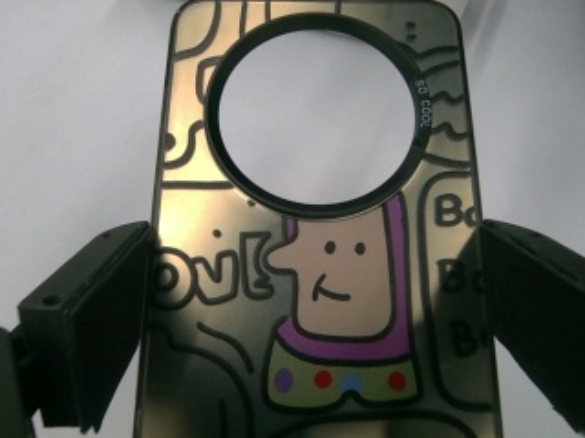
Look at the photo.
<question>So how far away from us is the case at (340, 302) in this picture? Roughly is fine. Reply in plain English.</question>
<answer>It's 85 mm away.</answer>
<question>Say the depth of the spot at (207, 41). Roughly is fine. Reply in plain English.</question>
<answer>Around 98 mm.</answer>
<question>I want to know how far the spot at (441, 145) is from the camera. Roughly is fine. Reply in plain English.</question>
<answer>Roughly 94 mm.</answer>
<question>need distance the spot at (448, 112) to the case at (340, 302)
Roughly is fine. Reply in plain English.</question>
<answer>I get 52 mm.</answer>
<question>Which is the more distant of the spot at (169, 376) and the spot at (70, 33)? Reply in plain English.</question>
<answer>The spot at (70, 33) lies farther out.</answer>
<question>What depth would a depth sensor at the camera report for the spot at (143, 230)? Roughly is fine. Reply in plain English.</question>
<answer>Estimated at 86 mm.</answer>
